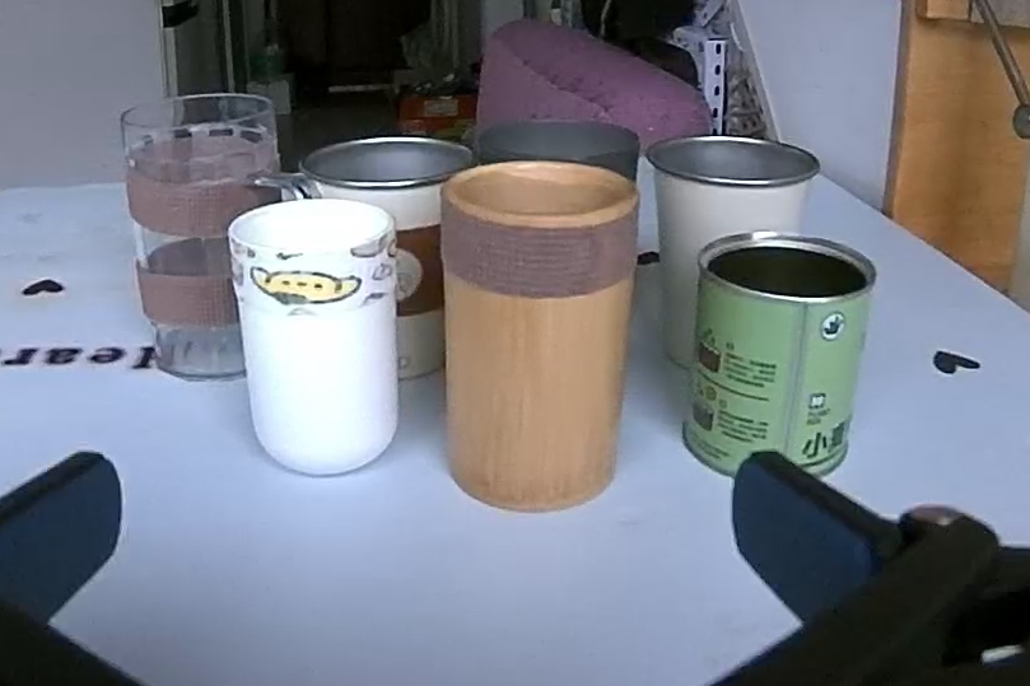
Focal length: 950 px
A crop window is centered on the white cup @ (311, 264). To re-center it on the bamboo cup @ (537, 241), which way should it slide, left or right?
right

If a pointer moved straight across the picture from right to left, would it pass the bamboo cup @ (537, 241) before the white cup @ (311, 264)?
yes

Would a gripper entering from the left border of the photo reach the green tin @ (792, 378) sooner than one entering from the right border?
no

